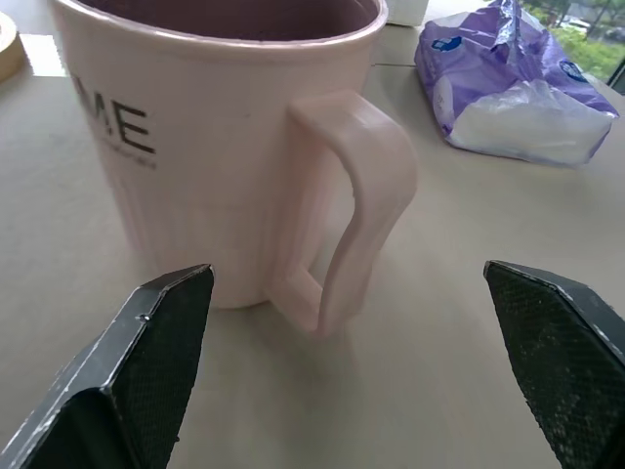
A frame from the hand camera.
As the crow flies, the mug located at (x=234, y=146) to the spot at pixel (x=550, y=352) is 8 cm.
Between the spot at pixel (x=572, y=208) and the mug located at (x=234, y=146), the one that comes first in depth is the mug located at (x=234, y=146).
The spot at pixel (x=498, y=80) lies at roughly 25 cm from the camera.
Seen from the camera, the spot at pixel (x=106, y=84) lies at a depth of 8 cm.
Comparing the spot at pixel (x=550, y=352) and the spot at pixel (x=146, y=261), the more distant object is the spot at pixel (x=146, y=261).
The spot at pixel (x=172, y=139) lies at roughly 9 cm from the camera.
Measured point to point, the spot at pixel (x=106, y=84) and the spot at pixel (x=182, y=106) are 2 cm apart.
